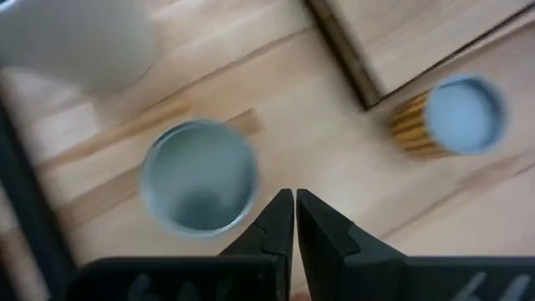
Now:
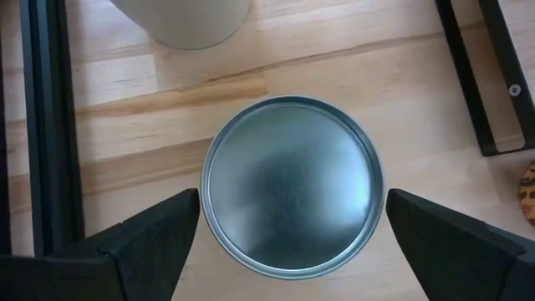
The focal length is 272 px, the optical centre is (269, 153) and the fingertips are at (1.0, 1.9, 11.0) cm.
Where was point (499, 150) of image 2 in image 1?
[371, 103]
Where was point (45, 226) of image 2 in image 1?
[42, 262]
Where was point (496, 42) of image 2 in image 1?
[341, 31]
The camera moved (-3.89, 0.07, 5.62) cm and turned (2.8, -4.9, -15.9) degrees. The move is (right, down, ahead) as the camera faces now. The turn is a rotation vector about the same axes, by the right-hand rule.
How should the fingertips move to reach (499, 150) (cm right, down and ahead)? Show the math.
Match in image 1: (371, 103)
Lens distortion: small
With the camera's turn undone = (371, 103) rotated by (-2.8, 4.9, 15.9) degrees = (406, 149)
Shift in x = 406 − 499 = -93 px
Pixels from centre = 406 − 269 = 137 px
Depth = (focal length × move right − pixels from centre × move ahead) / shift = (272 × (-3.89) − 137 × 5.62) / (-93) = (-1058.08 − 769.94) / (-93) = -1828.02 / (-93) = 19.7 cm
Right of the camera ≈ 16.9 cm
Down from the camera ≈ -0.2 cm
From the fingertips = (right, down, depth) − fingertips = (16.9, -0.2, 19.7) − (1.0, 1.9, 11.0) = (15.9, -2.1, 8.7) cm
Is that point where the fingertips would close? no
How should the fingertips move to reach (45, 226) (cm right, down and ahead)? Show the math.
Match in image 1: (42, 262)
Lens distortion: small
With the camera's turn undone = (42, 262) rotated by (-2.8, 4.9, 15.9) degrees = (55, 209)
Shift in y = 209 − 226 = -17 px
Pixels from centre = 209 − 153 = 56 px
Depth = (focal length × move down − pixels from centre × move ahead) / shift = (272 × 0.07 − 56 × 5.62) / (-17) = (19.04 − 314.72) / (-17) = -295.68 / (-17) = 17.4 cm
Right of the camera ≈ -14.6 cm
Down from the camera ≈ 4.7 cm
From the fingertips = (right, down, depth) − fingertips = (-14.6, 4.7, 17.4) − (1.0, 1.9, 11.0) = (-15.6, 2.8, 6.4) cm
Is that point where the fingertips would close? no
